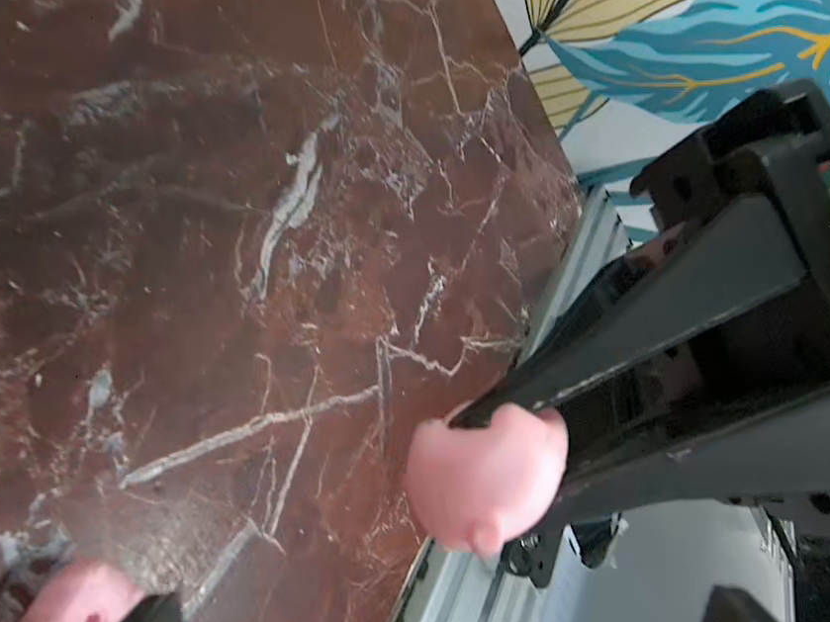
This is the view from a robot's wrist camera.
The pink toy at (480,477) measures 3 cm across.
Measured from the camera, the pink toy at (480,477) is 13 cm away.
